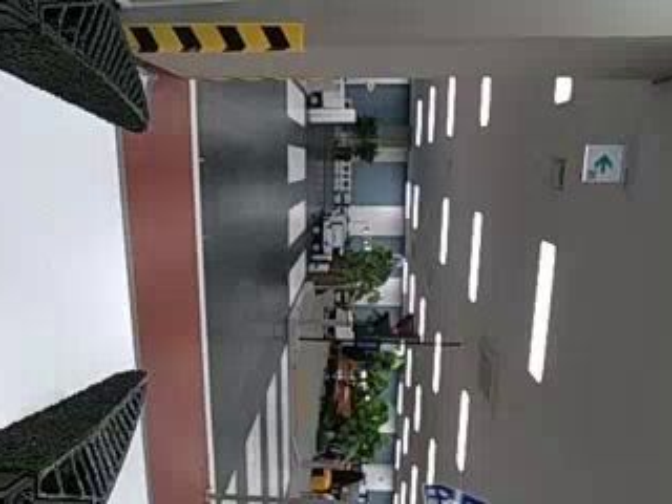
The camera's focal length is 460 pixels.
Taking depth into account, what's the distance between pixel x=570, y=271 and pixel x=225, y=173?
(A) 5.9 metres
(B) 2.9 metres
-> (B)
Pixel x=225, y=173 — depth?
(A) 8.1 metres
(B) 3.7 metres
(C) 17.6 metres
(D) 1.7 metres
-> (B)
For the log: distance between pixel x=502, y=116 and pixel x=662, y=76?
(A) 1.8 metres
(B) 5.1 metres
(C) 1.1 metres
(D) 3.1 metres
-> (D)
What distance is pixel x=64, y=299 from the camera at?
(A) 0.4 metres
(B) 0.2 metres
-> (A)
Identify whichever of pixel x=570, y=271 and pixel x=633, y=135 lies farther from the camera.
(A) pixel x=633, y=135
(B) pixel x=570, y=271
-> (B)
Does the gap between the lens and pixel x=662, y=76 exceed 4 metres?
(A) No
(B) Yes
-> (A)
depth of pixel x=664, y=236
(A) 4.1 metres
(B) 2.5 metres
-> (B)
